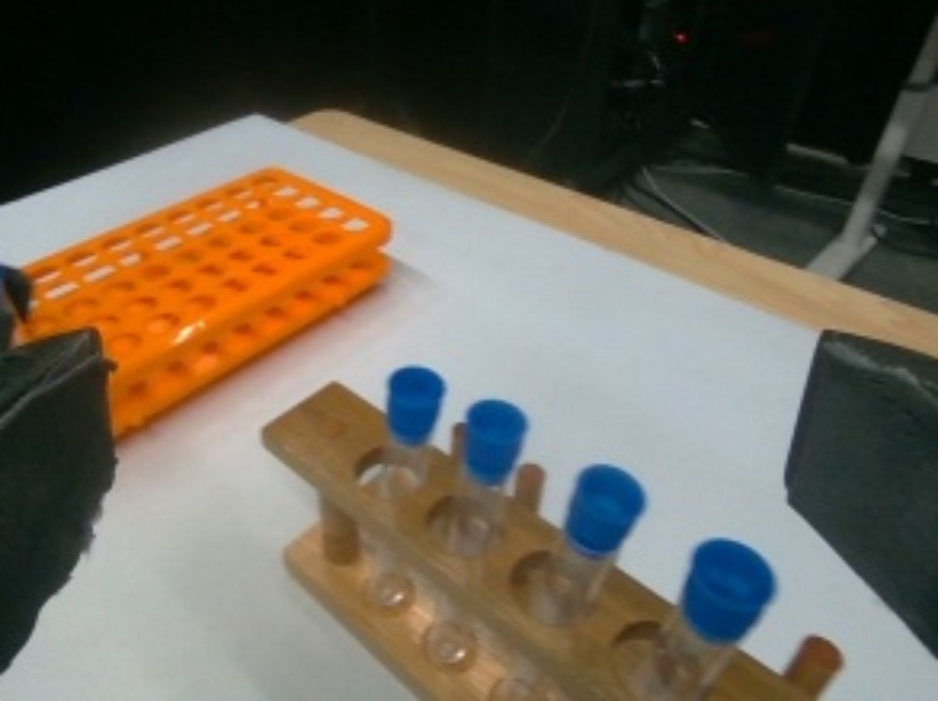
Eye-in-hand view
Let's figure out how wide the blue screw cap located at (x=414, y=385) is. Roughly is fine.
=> 14 millimeters
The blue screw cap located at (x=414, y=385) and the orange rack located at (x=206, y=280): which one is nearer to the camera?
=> the blue screw cap
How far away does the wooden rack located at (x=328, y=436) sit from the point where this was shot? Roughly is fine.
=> 233 millimeters
